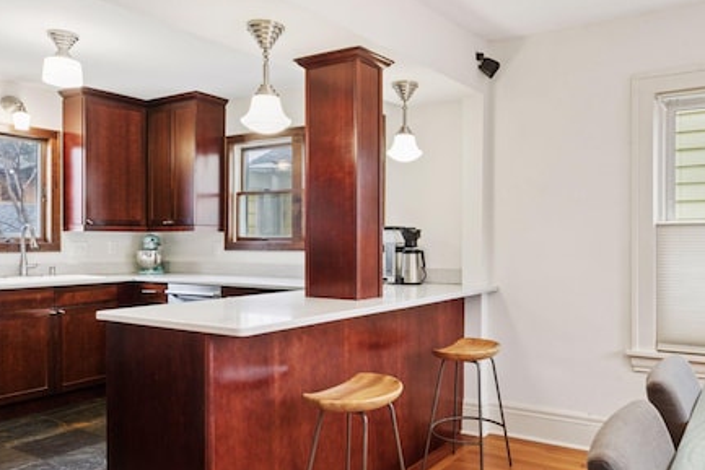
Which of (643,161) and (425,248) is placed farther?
(425,248)

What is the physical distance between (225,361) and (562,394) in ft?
7.39

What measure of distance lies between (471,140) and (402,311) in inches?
51.3

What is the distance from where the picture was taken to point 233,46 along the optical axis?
114 inches

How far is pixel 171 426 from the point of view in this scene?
2154mm

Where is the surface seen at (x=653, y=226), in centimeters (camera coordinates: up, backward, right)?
(5, -316, 171)

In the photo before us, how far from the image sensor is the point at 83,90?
5.01m

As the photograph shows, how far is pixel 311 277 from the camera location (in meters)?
3.10

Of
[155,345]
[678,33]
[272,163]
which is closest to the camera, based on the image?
[155,345]

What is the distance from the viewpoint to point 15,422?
163 inches

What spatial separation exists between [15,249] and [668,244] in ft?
15.8

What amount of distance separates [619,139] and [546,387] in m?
1.57

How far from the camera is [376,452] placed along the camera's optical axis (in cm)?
284

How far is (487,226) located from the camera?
370 cm

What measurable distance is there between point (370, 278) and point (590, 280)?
1371 mm

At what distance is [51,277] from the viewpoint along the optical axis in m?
4.84

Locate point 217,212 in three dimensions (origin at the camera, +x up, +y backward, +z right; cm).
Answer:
(20, -527, -118)

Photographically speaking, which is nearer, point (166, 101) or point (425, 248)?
point (425, 248)

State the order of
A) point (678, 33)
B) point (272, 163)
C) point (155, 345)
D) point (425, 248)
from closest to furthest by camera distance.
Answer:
point (155, 345) < point (678, 33) < point (425, 248) < point (272, 163)

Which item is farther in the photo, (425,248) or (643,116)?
(425,248)

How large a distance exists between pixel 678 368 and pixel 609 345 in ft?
5.21

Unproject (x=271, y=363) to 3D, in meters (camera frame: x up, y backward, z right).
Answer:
(-0.50, -2.28, -0.31)

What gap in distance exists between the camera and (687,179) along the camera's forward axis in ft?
10.3
